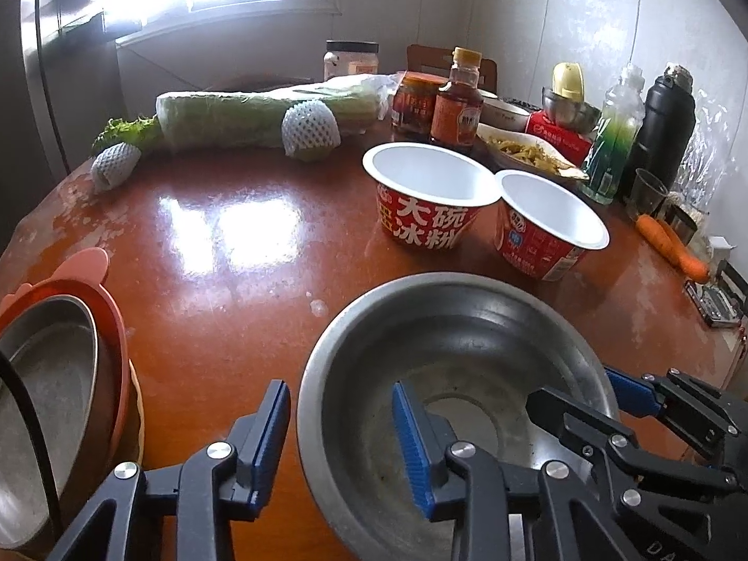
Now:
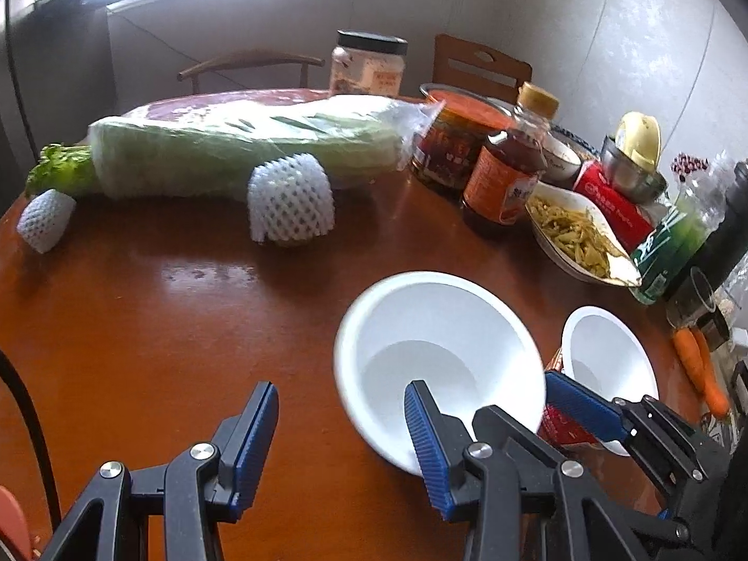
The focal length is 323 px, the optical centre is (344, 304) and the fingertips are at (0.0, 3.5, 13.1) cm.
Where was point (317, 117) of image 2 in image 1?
[321, 88]
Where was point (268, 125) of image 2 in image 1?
[290, 94]
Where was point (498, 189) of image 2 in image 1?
[452, 119]
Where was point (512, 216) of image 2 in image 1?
[467, 139]
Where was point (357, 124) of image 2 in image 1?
[348, 89]
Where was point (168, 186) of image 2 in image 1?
[217, 138]
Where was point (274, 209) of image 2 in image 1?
[301, 129]
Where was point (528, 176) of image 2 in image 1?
[471, 106]
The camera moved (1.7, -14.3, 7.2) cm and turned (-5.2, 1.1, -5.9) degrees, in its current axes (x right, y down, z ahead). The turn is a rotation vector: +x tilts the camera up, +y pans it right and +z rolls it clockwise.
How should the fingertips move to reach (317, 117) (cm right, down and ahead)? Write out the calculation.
In image 1: (321, 88)
Lens distortion: too large to triangulate
Estimated depth ≈ 24.1 cm
Right of the camera ≈ -2.3 cm
Down from the camera ≈ -15.9 cm
From the fingertips = (right, down, depth) − fingertips = (-2.3, -15.9, 24.1) − (0.0, 3.5, 13.1) = (-2.3, -19.4, 11.0) cm
If I closed now, would that point be between the fingertips? no
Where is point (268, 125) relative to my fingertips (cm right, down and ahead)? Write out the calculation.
In image 1: (290, 94)
Lens distortion: too large to triangulate
Estimated depth ≈ 23.1 cm
Right of the camera ≈ -6.3 cm
Down from the camera ≈ -14.8 cm
From the fingertips = (right, down, depth) − fingertips = (-6.3, -14.8, 23.1) − (0.0, 3.5, 13.1) = (-6.3, -18.3, 10.0) cm
If I closed now, would that point be between the fingertips? no
